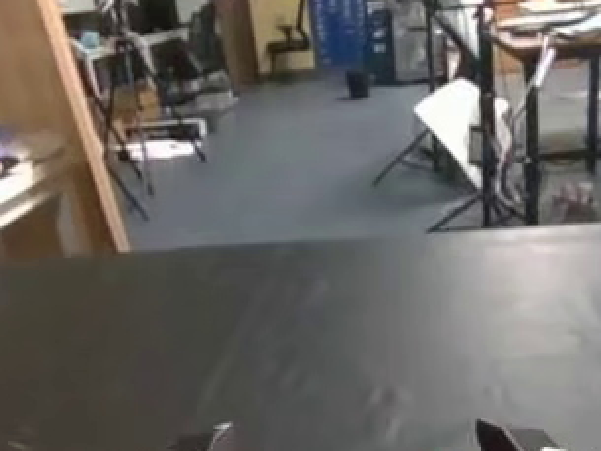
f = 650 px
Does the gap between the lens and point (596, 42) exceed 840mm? yes
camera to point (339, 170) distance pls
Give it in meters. I'd estimate 3.792m.
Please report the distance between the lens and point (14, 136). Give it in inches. It's 49.1in away.
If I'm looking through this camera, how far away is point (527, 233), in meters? Roughly 0.577m from the viewpoint.
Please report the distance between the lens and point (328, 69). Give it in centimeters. Estimated at 698.2cm.
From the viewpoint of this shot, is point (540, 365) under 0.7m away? yes
